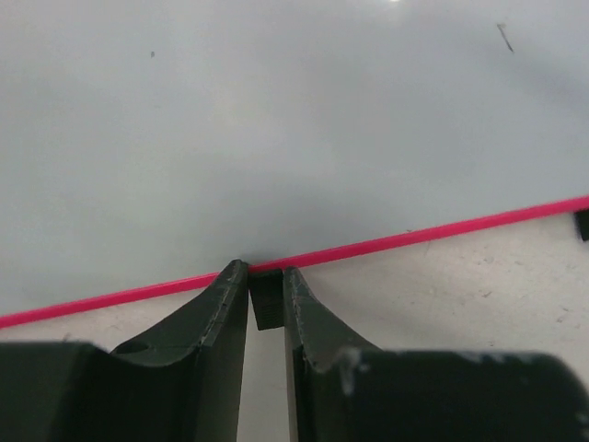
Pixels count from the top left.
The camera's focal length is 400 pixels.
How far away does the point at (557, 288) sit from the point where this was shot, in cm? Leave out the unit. 18.6
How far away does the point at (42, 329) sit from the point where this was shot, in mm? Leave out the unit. 174
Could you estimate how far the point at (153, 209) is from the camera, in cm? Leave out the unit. 17.6
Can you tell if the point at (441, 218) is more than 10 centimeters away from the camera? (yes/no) yes
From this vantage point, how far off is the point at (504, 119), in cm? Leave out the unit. 18.5
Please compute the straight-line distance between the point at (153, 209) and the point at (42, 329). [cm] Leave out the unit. 7.5
